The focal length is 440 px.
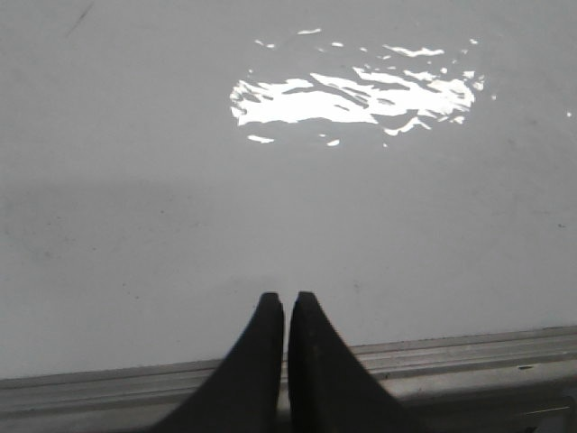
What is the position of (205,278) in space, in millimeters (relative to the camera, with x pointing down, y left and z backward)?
(30, 32, -167)

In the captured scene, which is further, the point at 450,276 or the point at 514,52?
the point at 514,52

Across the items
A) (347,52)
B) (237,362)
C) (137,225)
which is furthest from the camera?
(347,52)

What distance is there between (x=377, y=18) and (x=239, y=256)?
0.395 feet

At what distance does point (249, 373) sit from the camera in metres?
0.076

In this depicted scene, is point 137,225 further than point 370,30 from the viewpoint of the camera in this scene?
No

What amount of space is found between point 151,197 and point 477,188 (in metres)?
0.132

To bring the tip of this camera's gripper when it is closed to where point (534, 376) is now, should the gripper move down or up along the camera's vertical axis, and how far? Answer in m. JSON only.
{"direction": "down", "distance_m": 0.032}

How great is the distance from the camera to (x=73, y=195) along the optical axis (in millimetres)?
169

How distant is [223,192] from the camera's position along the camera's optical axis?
0.175 metres

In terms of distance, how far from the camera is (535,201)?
0.187 metres

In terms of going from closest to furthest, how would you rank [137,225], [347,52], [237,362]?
[237,362]
[137,225]
[347,52]

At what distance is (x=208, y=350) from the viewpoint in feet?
0.531

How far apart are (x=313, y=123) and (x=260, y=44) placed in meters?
0.041

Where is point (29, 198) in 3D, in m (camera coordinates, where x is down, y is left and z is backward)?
(0.000, 0.096, -0.167)

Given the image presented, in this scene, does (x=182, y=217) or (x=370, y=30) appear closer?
(x=182, y=217)

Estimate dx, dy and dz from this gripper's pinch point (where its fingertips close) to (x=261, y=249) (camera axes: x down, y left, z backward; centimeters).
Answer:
(-1.3, 1.0, -5.5)

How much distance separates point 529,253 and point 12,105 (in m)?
0.213

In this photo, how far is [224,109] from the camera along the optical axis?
0.595 ft

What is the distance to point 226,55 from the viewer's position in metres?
0.186

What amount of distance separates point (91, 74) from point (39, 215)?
5.9cm

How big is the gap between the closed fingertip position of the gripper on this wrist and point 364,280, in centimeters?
6.4

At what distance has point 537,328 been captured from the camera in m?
0.177

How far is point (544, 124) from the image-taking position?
0.641ft

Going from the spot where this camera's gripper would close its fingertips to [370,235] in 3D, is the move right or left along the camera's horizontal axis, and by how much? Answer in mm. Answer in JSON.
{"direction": "right", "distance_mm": 33}

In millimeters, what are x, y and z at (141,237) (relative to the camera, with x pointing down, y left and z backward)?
(15, 55, -168)

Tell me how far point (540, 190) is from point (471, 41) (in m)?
0.072
